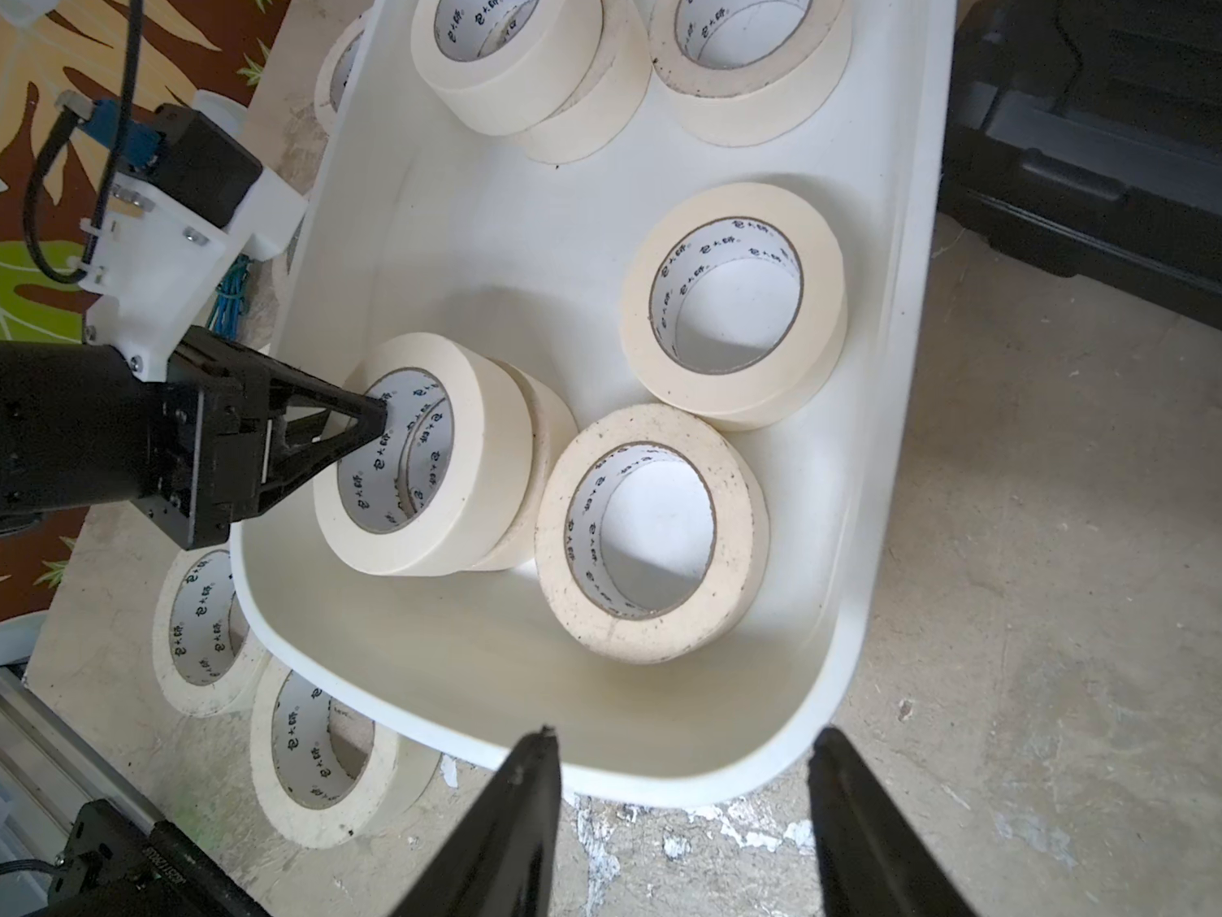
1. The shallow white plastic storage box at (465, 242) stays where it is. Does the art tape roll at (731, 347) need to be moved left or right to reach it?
left
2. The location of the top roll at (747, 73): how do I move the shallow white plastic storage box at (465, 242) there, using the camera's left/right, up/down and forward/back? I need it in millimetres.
188 right, 53 up, 93 back
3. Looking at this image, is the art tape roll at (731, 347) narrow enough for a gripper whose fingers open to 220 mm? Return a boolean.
True
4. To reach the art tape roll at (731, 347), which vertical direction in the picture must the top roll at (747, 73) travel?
down
